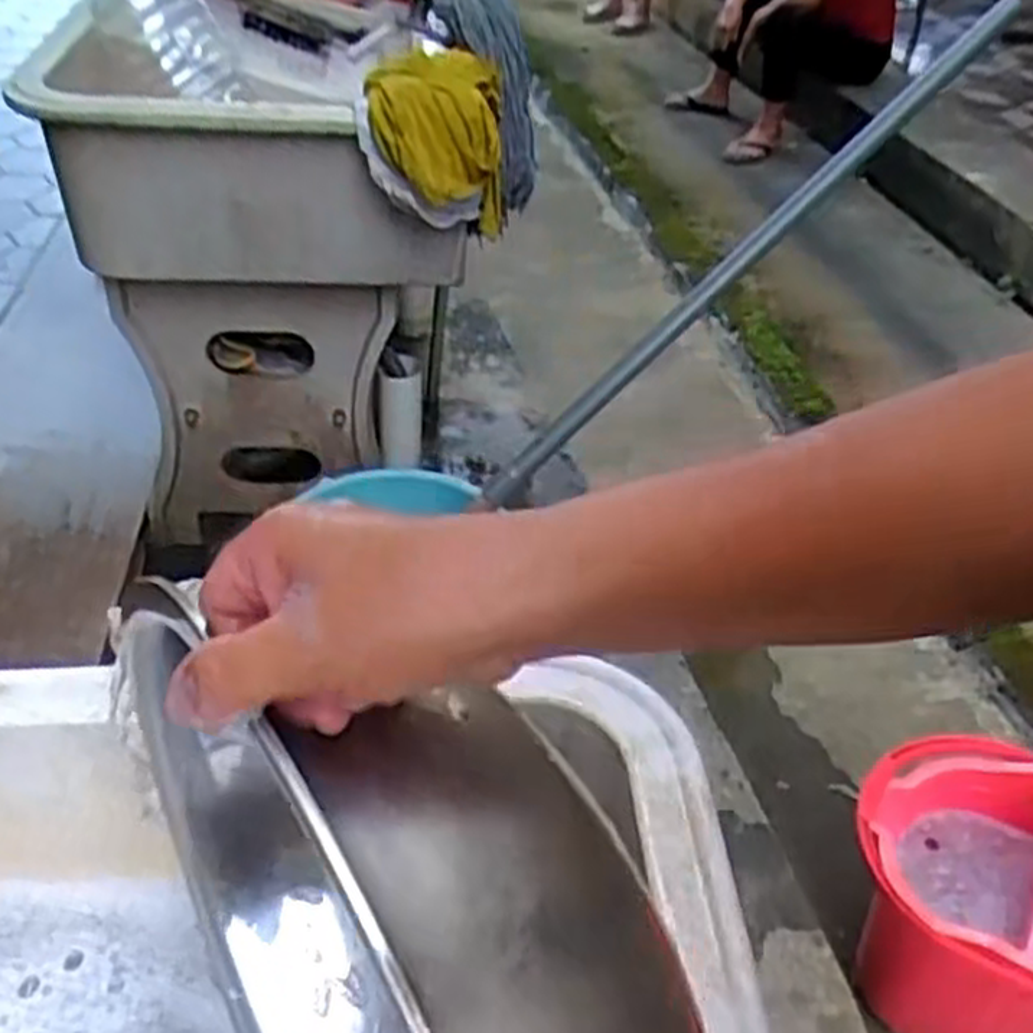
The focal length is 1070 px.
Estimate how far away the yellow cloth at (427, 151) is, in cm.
126.8
